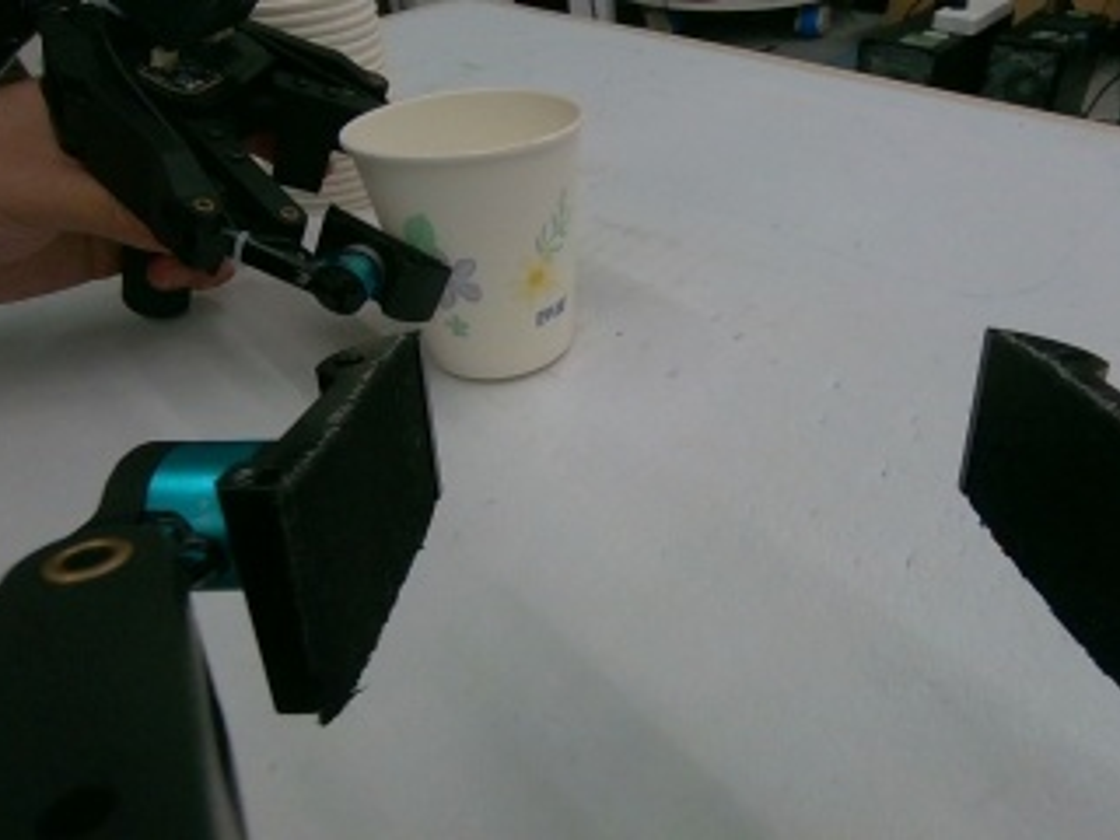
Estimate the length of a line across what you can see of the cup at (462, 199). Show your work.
True size: about 9.7 cm
Endpoints: (462, 92), (462, 376)
Size in pixels = 376 - 92 = 284 px
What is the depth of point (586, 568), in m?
0.204
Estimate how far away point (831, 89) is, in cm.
47.8
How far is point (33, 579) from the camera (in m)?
0.066
